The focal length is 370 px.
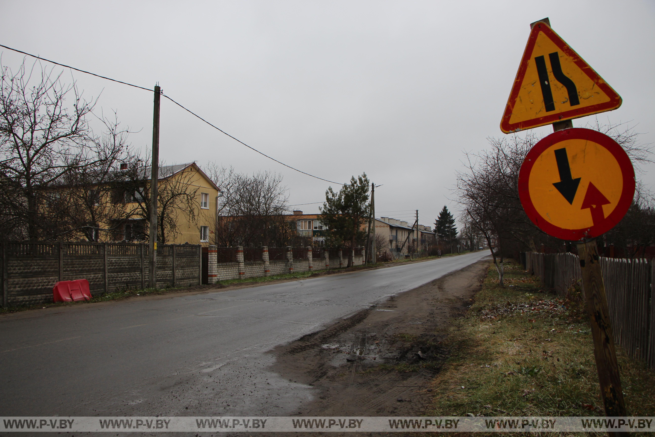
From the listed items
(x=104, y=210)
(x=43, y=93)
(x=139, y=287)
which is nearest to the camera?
(x=43, y=93)

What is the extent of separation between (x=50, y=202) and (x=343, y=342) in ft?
37.9

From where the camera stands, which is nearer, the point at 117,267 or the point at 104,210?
the point at 117,267

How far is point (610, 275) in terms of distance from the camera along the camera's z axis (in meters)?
6.11

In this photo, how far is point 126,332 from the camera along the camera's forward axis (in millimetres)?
7082

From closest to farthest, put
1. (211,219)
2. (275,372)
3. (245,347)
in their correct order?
(275,372), (245,347), (211,219)

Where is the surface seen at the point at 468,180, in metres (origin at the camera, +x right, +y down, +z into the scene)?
(5.74, -1.54, 15.30)

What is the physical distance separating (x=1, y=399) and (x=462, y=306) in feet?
33.2

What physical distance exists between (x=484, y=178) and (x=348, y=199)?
69.5 feet

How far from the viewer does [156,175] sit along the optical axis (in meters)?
15.2

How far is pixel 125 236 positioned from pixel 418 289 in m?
15.4

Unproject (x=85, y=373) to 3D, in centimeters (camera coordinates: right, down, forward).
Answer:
(-304, 195, 471)

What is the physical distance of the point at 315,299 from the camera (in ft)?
40.0

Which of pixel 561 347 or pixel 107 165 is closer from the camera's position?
pixel 561 347

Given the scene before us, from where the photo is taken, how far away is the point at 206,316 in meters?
8.92

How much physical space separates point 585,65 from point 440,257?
67.8 metres

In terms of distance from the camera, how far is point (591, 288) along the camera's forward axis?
221 centimetres

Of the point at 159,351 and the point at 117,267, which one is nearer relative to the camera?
the point at 159,351

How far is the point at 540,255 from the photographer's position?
614 inches

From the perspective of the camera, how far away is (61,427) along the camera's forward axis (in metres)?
3.33

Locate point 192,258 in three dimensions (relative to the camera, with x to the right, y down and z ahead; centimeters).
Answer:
(-657, 196, 1830)

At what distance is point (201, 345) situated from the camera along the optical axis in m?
6.16

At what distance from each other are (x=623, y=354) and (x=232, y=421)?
493 cm
